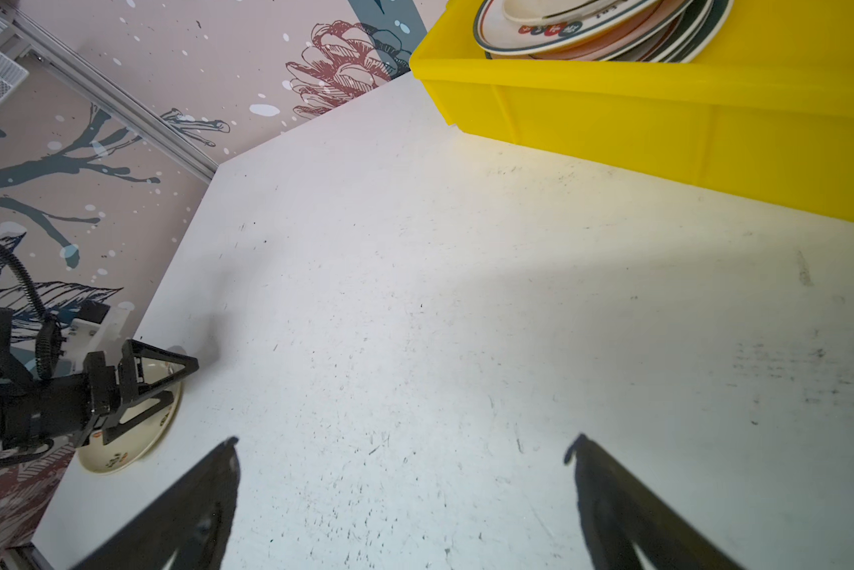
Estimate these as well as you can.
Tell me the sideways distance I'd have to cover to line up with the yellow bin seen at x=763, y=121.
A: right: 0.181 m
B: left: 0.181 m
Answer: A: right: 0.181 m
Is the gripper going to be short of the yellow bin even after moving 0.2 m in the direction it points?
A: No
B: Yes
Answer: A: No
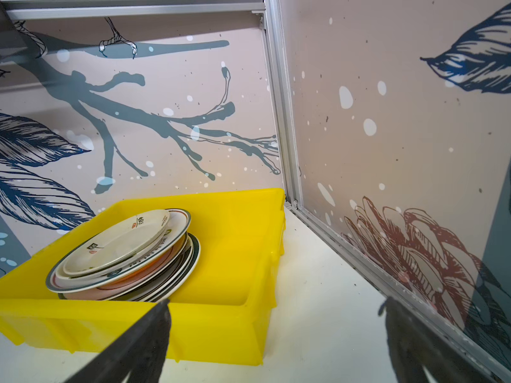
Tell me the sideways distance I'd have to cover to line up with the yellow bin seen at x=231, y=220.
A: right: 0.094 m
B: left: 0.094 m
Answer: B: left: 0.094 m
Is the gripper going to be short of the plate seen at x=120, y=241 even after moving 0.1 m in the direction it points?
A: Yes
B: No
Answer: A: Yes
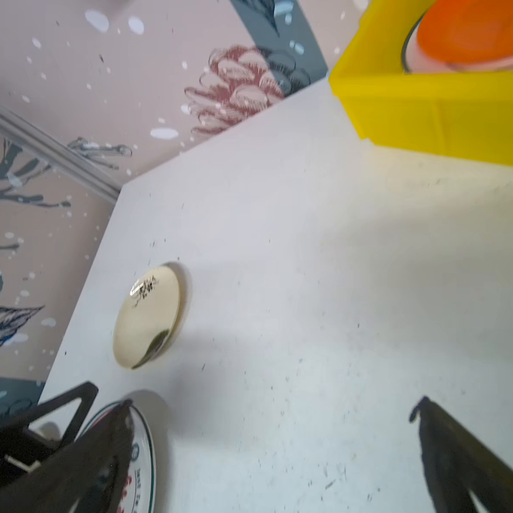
Tell me the sideways distance I'd have to cover to line up with the orange plate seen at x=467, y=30.
A: right: 0.171 m
B: left: 0.171 m
Answer: A: right: 0.171 m
Is the gripper going to be short of the orange plate even after moving 0.1 m in the direction it points?
A: No
B: Yes
Answer: B: Yes
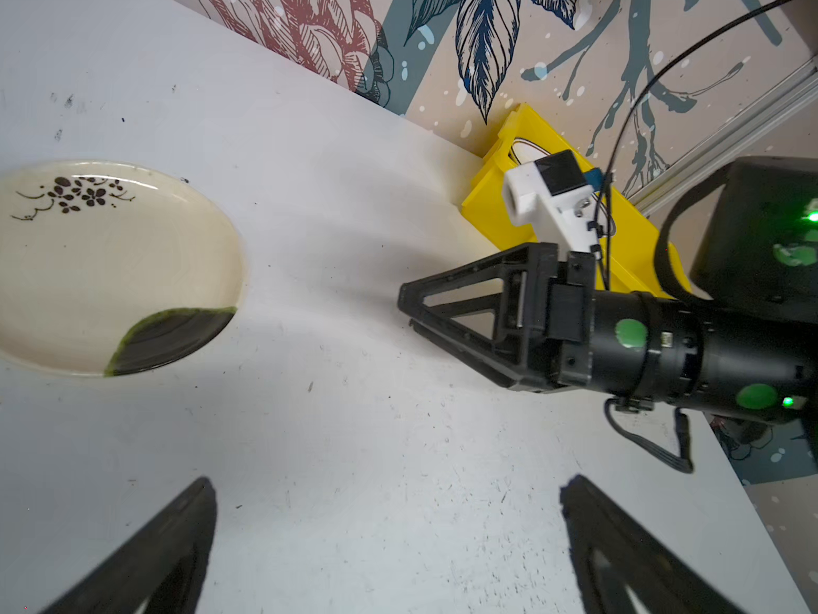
Tell me the sideways distance I'd have to cover to line up with the plate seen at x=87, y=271.
A: left: 0.192 m
B: right: 0.192 m
Answer: A: left: 0.192 m
Is the gripper going to be short of the plate even after moving 0.07 m in the direction it points?
A: No
B: Yes
Answer: B: Yes
